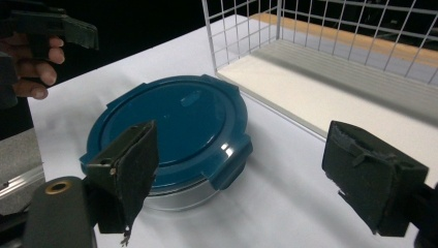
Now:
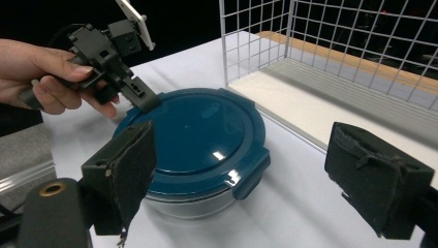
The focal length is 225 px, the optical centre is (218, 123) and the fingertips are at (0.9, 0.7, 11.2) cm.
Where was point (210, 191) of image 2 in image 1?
[188, 182]
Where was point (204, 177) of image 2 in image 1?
[181, 167]
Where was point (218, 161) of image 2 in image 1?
[197, 150]
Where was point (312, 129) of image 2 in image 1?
[304, 112]
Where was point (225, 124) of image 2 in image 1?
[206, 111]
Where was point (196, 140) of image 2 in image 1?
[175, 129]
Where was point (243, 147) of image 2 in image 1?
[223, 134]
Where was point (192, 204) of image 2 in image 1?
[170, 196]
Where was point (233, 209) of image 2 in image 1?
[218, 199]
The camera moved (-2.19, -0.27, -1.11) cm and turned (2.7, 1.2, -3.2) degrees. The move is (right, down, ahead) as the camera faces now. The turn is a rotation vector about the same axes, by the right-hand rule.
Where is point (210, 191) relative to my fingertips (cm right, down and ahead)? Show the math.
In image 1: (188, 182)
Lens distortion: small
With the camera's turn undone = (188, 182) rotated by (-2.7, -1.2, 3.2) degrees = (179, 192)
Shift in x = 179 − 210 = -31 px
Pixels from centre = 179 − 218 = -39 px
Depth = (focal length × move right − pixels from centre × move ahead) / shift = (225 × (-2.19) − (-39) × (-1.11)) / (-31) = (-492.75 − 43.29) / (-31) = -536.04 / (-31) = 17.3 cm
Right of the camera = (x − centre x) × depth / focal length = (210 − 218) × 17.3 / 225 = -0.6 cm
Down from the camera = (y − centre y) × depth / focal length = (191 − 123) × 17.3 / 225 = 5.2 cm
From the fingertips = (right, down, depth) − fingertips = (-0.6, 5.2, 17.3) − (0.9, 0.7, 11.2) = (-1.5, 4.5, 6.1) cm
Between the fingers? no
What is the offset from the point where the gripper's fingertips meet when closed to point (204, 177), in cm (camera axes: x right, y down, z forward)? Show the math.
In image 1: (181, 167)
Lens distortion: small
With the camera's turn undone = (181, 167) rotated by (-2.7, -1.2, 3.2) degrees = (173, 176)
Shift in x = 173 − 204 = -31 px
Pixels from centre = 173 − 218 = -45 px
Depth = (focal length × move right − pixels from centre × move ahead) / shift = (225 × (-2.19) − (-45) × (-1.11)) / (-31) = (-492.75 − 49.95) / (-31) = -542.7 / (-31) = 17.5 cm
Right of the camera = (x − centre x) × depth / focal length = (204 − 218) × 17.5 / 225 = -1.1 cm
Down from the camera = (y − centre y) × depth / focal length = (177 − 123) × 17.5 / 225 = 4.2 cm
From the fingertips = (right, down, depth) − fingertips = (-1.1, 4.2, 17.5) − (0.9, 0.7, 11.2) = (-2.0, 3.5, 6.3) cm
Between the fingers? no
